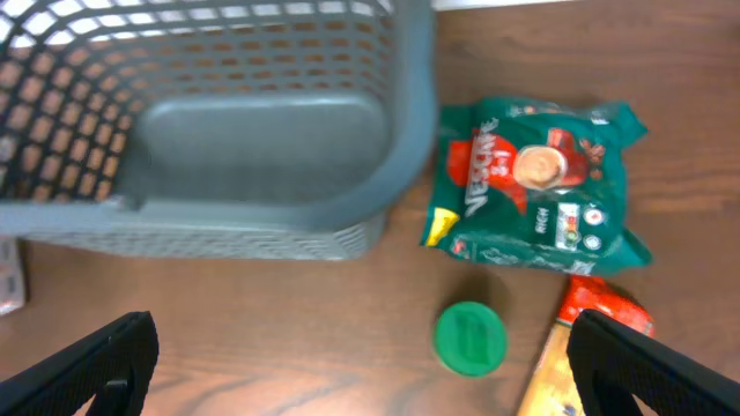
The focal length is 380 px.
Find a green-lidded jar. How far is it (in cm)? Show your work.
Pixel: (468, 331)
Endpoints: (470, 302), (470, 376)
Size in the image = 376 - 302 = 74 px
Actual size: about 6.4 cm
Depth = focal length * actual size / size in the image = 380 * 6.4 / 74 = 32.9 cm
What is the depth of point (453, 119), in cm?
48.9
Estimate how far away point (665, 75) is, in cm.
50.6
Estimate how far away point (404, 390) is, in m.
0.407
